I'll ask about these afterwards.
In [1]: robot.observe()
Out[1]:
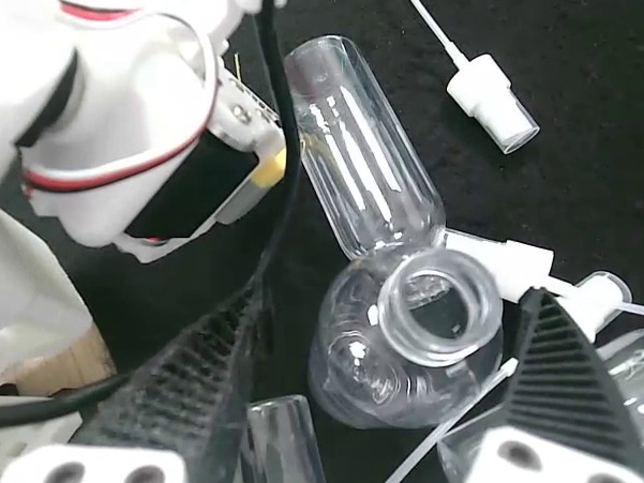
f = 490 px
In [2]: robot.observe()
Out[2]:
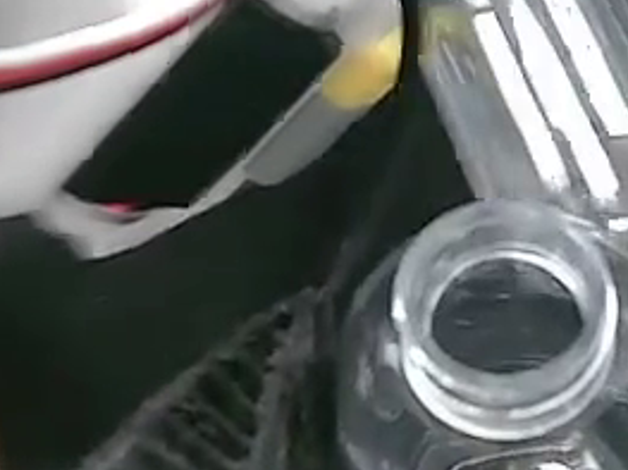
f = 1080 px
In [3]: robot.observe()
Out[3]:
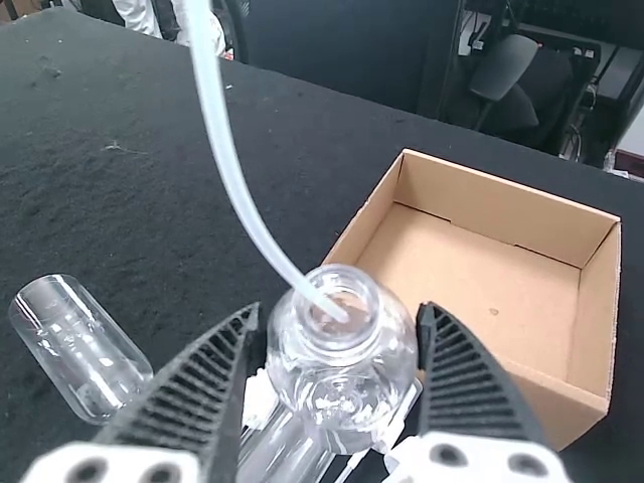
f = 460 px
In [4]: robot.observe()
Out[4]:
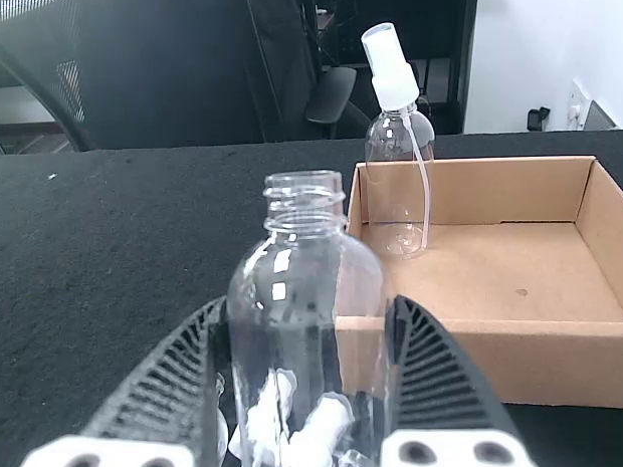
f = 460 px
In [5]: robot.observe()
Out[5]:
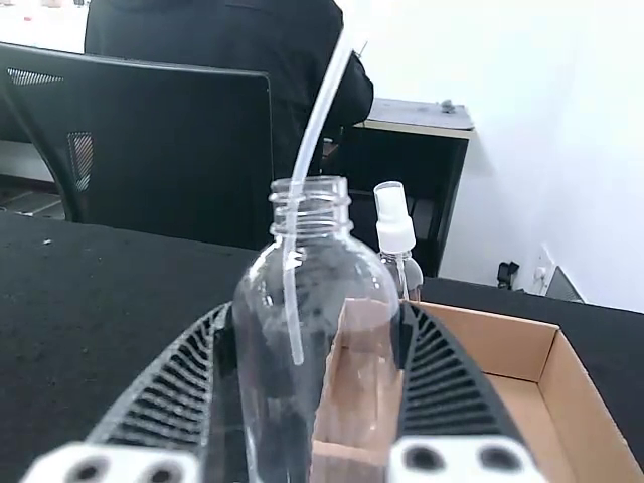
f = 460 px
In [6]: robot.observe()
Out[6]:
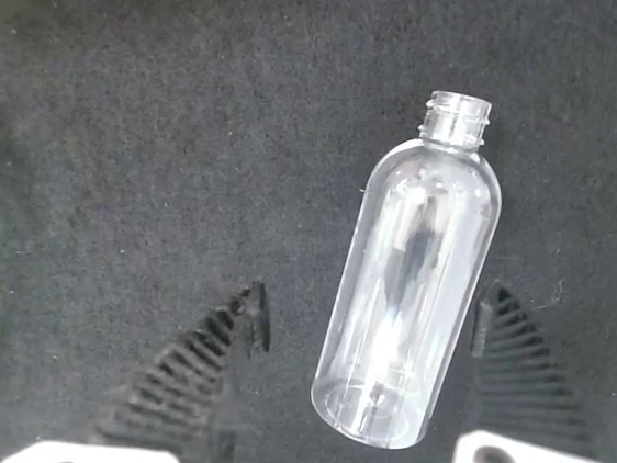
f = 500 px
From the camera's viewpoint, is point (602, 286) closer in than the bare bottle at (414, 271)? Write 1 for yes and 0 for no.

0

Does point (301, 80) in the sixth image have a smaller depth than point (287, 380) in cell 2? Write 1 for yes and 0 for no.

0

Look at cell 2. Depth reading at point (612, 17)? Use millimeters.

199 millimeters

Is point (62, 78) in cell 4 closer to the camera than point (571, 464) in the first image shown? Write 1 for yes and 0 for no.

0

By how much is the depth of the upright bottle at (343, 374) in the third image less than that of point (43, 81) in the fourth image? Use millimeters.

673 millimeters

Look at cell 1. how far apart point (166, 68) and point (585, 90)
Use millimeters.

240 millimeters

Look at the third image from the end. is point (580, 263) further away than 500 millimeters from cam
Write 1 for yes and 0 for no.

0

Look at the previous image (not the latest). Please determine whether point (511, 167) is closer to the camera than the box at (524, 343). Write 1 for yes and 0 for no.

0

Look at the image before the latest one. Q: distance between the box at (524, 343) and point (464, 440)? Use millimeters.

291 millimeters

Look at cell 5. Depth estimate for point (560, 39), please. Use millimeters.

1368 millimeters

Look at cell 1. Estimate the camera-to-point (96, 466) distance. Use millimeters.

73 millimeters

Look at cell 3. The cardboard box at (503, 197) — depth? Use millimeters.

339 millimeters

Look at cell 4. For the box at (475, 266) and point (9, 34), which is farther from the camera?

Point (9, 34)

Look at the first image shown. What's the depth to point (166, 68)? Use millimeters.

101 millimeters

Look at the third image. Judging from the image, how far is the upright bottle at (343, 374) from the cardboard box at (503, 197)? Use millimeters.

264 millimeters

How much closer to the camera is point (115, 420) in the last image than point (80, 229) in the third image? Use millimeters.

273 millimeters

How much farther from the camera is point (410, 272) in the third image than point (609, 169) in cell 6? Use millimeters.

165 millimeters

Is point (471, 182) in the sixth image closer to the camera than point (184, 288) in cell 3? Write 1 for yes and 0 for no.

1

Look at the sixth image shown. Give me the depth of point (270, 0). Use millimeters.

157 millimeters

